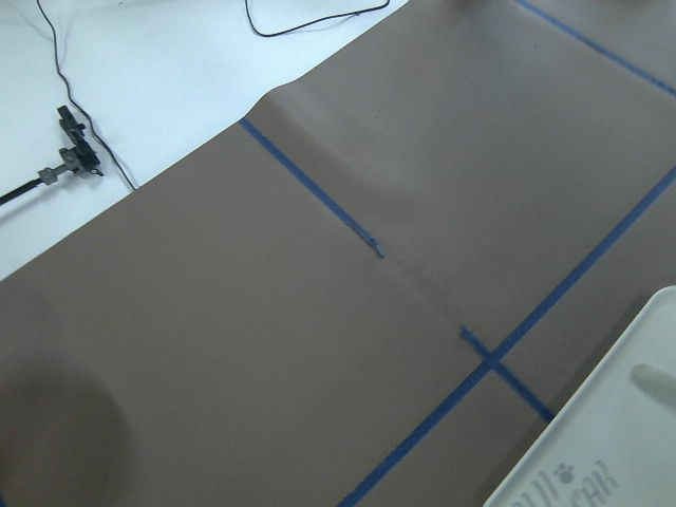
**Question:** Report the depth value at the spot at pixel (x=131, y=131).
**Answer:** 63.6 cm

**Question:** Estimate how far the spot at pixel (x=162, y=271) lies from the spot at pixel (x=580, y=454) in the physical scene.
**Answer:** 44.2 cm

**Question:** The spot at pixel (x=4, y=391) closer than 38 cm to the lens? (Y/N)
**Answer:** N

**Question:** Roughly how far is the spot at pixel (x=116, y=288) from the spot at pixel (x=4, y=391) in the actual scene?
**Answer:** 14.6 cm

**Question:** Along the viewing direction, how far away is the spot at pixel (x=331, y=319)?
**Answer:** 49.2 cm

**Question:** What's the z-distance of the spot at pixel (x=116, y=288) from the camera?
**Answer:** 53.2 cm

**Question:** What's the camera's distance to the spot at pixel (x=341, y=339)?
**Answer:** 48.3 cm

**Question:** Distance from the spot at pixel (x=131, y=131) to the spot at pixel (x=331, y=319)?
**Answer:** 37.4 cm

